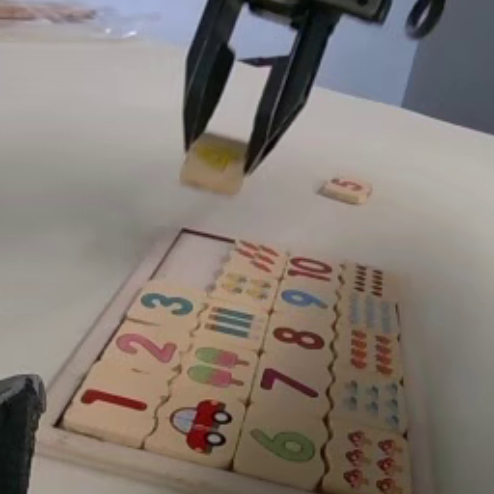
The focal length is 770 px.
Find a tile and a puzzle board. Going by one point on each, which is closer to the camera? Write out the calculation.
Tile: at (114, 406), depth: about 26.6 cm
Puzzle board: at (238, 377), depth: about 29.4 cm
Depths: 26.6 < 29.4
Closer: tile
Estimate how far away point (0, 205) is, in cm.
40.7
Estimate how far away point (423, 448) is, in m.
0.28
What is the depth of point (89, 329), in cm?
31.0
